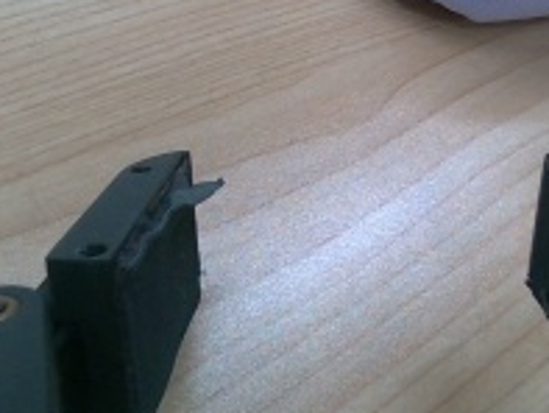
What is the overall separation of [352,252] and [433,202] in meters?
0.024

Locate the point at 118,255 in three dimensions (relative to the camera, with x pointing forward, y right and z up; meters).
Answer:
(0.071, -0.018, -0.006)

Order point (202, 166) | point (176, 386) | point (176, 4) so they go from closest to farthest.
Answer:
1. point (176, 386)
2. point (202, 166)
3. point (176, 4)

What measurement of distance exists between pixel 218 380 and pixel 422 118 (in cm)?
7.9

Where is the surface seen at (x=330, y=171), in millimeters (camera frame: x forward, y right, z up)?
(134, 13, 8)

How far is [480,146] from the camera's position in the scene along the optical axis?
0.143 meters

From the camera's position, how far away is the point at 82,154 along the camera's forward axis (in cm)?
12.8

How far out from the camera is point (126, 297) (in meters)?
0.070

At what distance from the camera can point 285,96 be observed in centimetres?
14.3

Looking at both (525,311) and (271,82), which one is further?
(271,82)

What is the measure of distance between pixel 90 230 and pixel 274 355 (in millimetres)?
50

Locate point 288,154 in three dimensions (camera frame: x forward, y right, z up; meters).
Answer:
(0.135, 0.003, 0.011)

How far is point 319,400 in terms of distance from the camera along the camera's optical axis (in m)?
0.109

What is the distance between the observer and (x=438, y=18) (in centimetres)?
16.4

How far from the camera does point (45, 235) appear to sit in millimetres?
119

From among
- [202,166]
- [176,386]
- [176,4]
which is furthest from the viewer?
[176,4]

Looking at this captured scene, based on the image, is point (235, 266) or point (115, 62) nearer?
point (235, 266)

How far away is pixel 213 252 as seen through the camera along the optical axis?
121mm

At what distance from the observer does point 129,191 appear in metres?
0.083

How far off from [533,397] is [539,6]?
0.329ft

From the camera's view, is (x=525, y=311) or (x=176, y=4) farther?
(x=176, y=4)

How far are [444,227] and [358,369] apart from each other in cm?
3.8

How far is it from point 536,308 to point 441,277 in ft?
0.070
